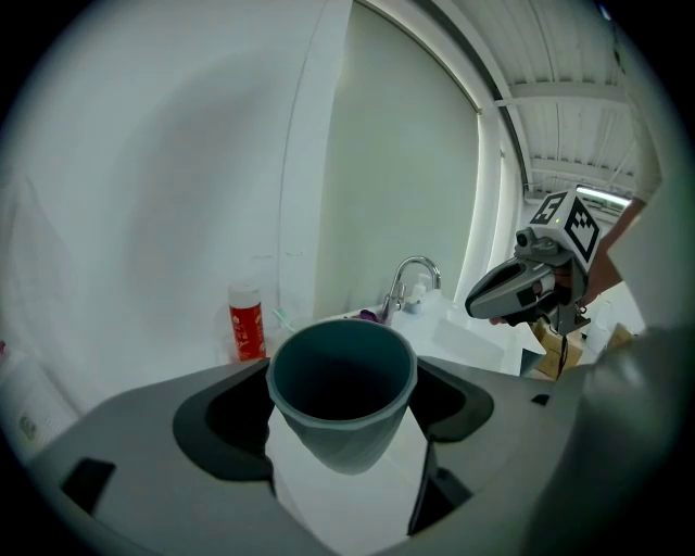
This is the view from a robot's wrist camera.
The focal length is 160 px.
[INFO] the grey-teal plastic cup seen at <342, 394> compared to the point at <211, 164>, nearer: grey-teal plastic cup seen at <342, 394>
[INFO] depth of the point at <277, 229> (centimeters): 34
[INFO] Distance (the grey-teal plastic cup seen at <342, 394>, the point at <211, 164>) (centimeters): 42
[INFO] closer to camera (the point at <311, 161> vs the point at <474, 321>): point at <311, 161>
